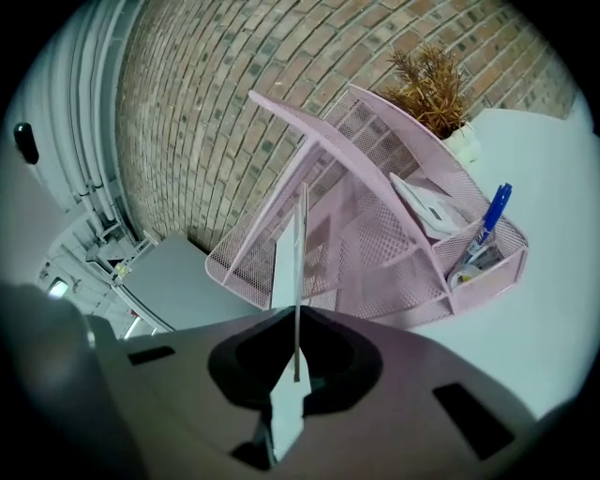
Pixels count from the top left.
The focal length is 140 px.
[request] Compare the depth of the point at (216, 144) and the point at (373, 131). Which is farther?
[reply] the point at (216, 144)
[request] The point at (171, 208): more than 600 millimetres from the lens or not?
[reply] yes
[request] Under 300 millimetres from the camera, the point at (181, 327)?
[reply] no
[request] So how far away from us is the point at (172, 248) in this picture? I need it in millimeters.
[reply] 716 millimetres
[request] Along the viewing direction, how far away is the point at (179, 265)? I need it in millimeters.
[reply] 695 millimetres
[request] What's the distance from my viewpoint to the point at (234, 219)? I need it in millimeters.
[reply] 668 millimetres
